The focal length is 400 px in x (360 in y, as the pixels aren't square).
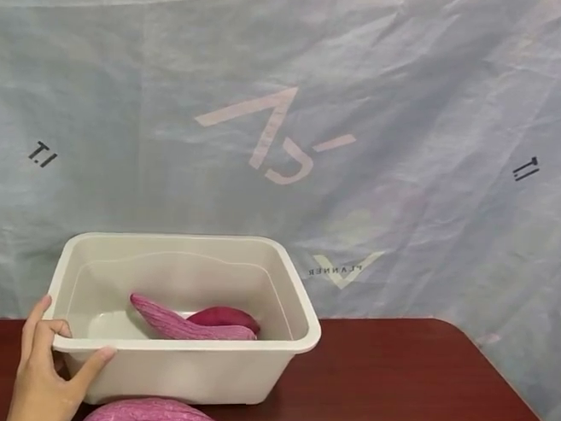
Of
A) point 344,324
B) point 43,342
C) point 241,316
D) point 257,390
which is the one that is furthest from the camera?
point 344,324

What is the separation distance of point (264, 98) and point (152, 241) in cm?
26.8

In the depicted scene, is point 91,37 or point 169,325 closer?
point 91,37

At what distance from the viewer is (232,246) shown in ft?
1.979

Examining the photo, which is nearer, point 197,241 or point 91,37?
point 91,37

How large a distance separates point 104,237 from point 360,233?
38.1 cm

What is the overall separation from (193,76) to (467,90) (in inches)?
12.78

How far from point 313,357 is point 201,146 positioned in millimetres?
420

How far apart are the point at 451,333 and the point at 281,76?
60.5 cm

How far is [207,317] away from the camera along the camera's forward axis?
2.029 feet

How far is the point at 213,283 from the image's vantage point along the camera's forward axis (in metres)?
0.648

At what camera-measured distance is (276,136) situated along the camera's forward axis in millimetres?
499

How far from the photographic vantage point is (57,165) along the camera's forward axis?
0.469 metres

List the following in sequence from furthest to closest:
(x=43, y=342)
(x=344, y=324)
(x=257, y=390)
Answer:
1. (x=344, y=324)
2. (x=257, y=390)
3. (x=43, y=342)

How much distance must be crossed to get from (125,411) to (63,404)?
0.126 m

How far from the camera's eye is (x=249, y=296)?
0.675 meters

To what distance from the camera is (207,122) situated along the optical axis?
1.517 feet

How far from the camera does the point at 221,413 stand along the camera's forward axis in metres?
0.531

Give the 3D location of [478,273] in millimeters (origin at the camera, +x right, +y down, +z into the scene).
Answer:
(301, 113, 735)

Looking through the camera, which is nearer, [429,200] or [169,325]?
[169,325]

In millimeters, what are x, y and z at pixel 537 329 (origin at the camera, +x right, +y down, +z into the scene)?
(375, 203, 723)

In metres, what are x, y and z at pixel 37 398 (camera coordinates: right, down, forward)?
(-0.225, 0.198, 0.331)

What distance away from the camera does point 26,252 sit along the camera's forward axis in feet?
1.702
